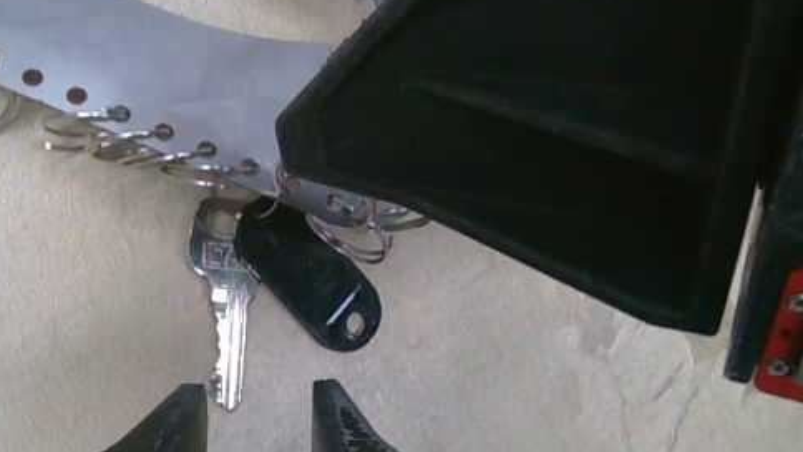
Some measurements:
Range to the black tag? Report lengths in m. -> 0.184 m
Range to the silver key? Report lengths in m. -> 0.179 m
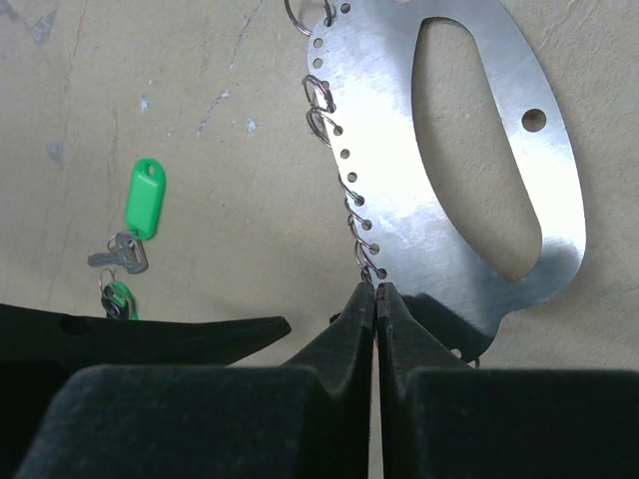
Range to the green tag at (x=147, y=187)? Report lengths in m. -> 0.239 m
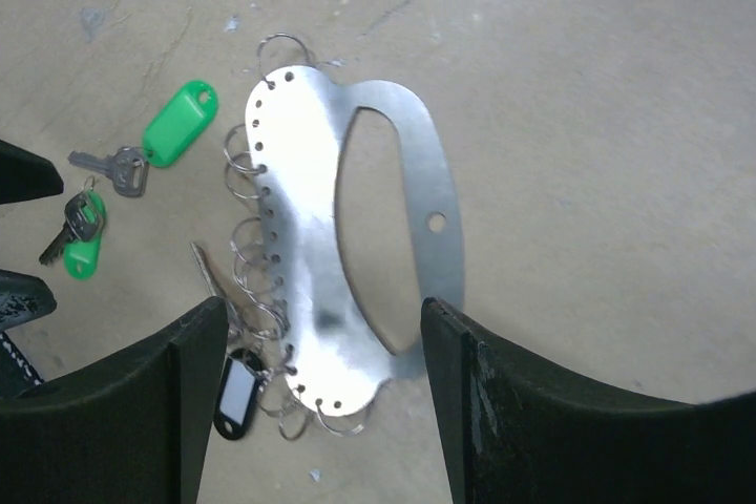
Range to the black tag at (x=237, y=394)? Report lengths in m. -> 0.218 m
